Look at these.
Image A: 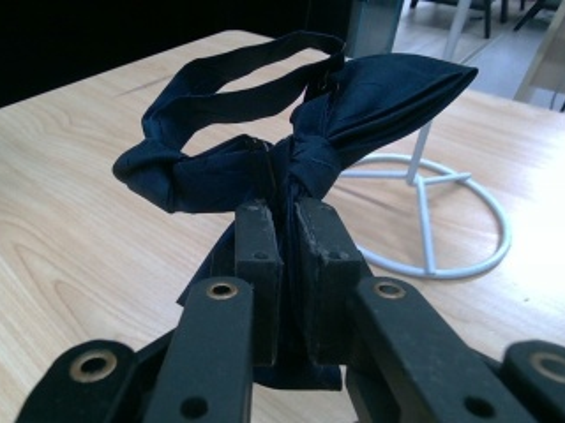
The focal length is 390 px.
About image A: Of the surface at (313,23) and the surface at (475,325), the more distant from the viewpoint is the surface at (313,23).
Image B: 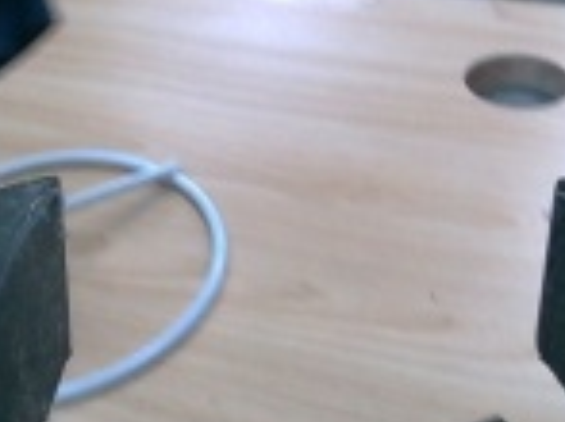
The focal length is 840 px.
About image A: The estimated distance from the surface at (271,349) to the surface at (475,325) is 18.3 cm.
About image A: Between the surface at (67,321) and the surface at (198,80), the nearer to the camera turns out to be the surface at (198,80).
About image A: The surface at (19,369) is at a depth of 18.2 cm.
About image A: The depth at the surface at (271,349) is 8.0 cm.
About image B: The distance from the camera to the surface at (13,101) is 40.8 cm.
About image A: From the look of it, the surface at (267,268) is 7.6 cm from the camera.
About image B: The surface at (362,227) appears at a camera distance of 32.3 cm.
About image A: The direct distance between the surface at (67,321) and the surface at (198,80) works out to 15.0 cm.
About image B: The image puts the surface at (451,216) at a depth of 32.5 cm.
